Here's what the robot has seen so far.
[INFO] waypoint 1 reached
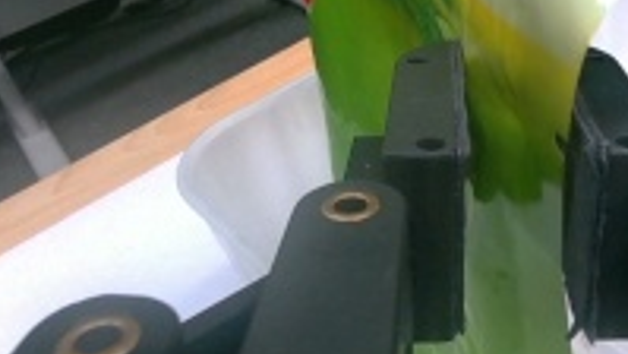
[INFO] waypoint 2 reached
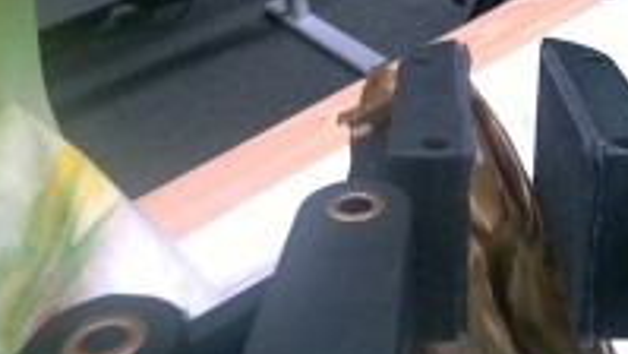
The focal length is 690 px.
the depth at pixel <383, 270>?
0.07 m
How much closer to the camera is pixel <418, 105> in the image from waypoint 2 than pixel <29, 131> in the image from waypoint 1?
1.53 m
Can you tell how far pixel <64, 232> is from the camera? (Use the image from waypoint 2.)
0.16 m
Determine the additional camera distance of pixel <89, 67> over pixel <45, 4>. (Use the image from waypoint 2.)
0.34 m
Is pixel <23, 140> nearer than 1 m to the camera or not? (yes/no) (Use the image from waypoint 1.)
No
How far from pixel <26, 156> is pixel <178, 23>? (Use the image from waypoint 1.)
0.58 m
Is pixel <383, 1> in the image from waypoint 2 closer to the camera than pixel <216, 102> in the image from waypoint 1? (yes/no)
No
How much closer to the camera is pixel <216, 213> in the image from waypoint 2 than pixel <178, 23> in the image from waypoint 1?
1.58 m
